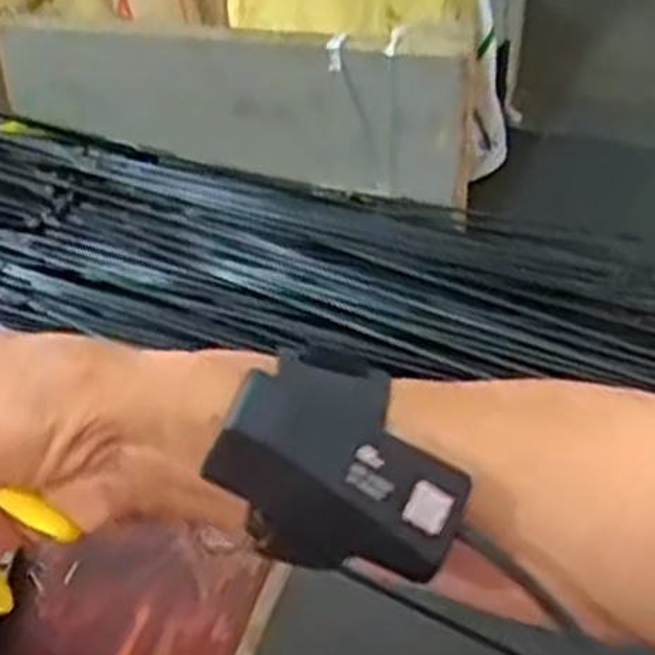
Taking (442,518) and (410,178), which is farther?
(410,178)

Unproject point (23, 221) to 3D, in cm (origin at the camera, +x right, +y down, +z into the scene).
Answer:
(-14.3, -5.0, 50.6)

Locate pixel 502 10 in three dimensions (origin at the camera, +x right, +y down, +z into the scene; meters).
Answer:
(0.243, -0.441, 1.526)

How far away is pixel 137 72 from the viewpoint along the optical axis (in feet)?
1.889

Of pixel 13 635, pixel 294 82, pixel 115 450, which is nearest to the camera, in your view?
pixel 115 450

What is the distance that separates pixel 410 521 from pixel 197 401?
78 mm

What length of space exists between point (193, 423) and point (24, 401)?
0.165 feet

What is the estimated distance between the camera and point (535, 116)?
214.2 cm

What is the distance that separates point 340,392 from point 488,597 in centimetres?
7.8

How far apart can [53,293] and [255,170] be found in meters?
0.170

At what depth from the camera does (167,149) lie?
0.600 meters

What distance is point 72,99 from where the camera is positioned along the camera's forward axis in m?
0.593

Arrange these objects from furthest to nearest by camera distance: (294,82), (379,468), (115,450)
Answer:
(294,82) > (115,450) > (379,468)

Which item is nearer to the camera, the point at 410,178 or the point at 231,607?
the point at 231,607

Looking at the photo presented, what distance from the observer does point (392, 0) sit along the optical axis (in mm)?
1387

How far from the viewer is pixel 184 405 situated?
0.329 metres

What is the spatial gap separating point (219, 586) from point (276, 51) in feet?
0.920

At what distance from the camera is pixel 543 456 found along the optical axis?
0.335 meters

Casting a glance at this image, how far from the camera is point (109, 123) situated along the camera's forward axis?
0.593m

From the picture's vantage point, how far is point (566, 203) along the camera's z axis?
1802 mm

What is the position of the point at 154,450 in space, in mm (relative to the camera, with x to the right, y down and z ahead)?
(-51, 37, 325)

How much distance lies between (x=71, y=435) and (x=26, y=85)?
1.168ft
